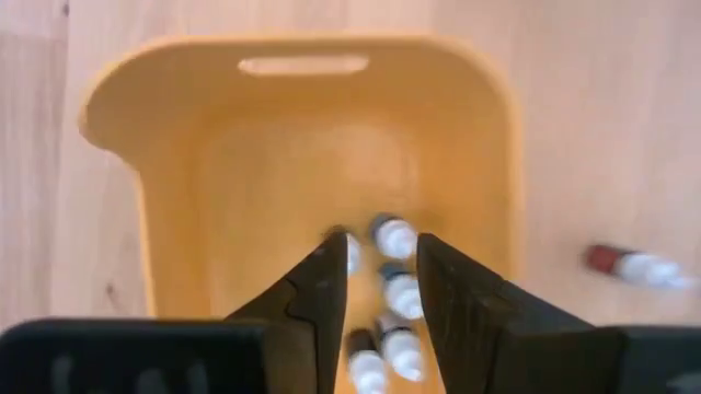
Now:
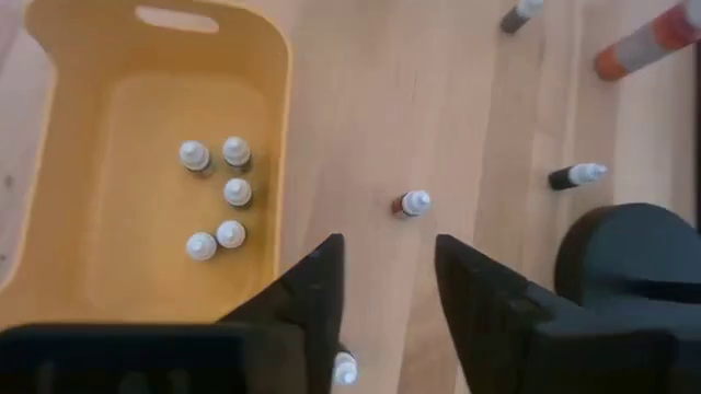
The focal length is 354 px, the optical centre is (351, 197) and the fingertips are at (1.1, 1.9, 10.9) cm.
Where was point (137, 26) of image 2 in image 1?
[238, 82]
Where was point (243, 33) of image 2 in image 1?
[412, 69]
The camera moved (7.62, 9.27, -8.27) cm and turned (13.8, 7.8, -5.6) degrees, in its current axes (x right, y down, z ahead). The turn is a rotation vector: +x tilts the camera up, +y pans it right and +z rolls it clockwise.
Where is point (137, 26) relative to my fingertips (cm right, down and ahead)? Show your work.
Match in image 1: (238, 82)
Lens distortion: small
With the camera's turn undone = (238, 82) rotated by (-13.8, -7.8, 5.6) degrees = (197, 155)
Parallax in y = 155 - 26 = 129 px
Pixels from centre = 155 - 197 = -42 px
Depth = (focal length * move down - pixels from centre * move ahead) / parallax = (354 * 9.27 - (-42) * (-8.27)) / 129 = (3281.58 - 347.34) / 129 = 2934.24 / 129 = 22.7 cm
Right of the camera ~ -13.9 cm
Down from the camera ~ -11.1 cm
Offset = (right, down, depth) - fingertips = (-13.9, -11.1, 22.7) - (1.1, 1.9, 10.9) = (-15.0, -13.0, 11.8) cm
Is that point where the fingertips would close? no
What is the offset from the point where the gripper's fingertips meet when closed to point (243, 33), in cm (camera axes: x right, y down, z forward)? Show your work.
Match in image 1: (412, 69)
Lens distortion: small
With the camera's turn undone = (412, 69) rotated by (-13.8, -7.8, 5.6) degrees = (369, 164)
Parallax in y = 164 - 33 = 131 px
Pixels from centre = 164 - 197 = -33 px
Depth = (focal length * move down - pixels from centre * move ahead) / parallax = (354 * 9.27 - (-33) * (-8.27)) / 131 = (3281.58 - 272.91) / 131 = 3008.67 / 131 = 23.0 cm
Right of the camera ~ -7.1 cm
Down from the camera ~ -10.8 cm
Offset = (right, down, depth) - fingertips = (-7.1, -10.8, 23.0) - (1.1, 1.9, 10.9) = (-8.2, -12.7, 12.1) cm
Is that point where the fingertips would close? no
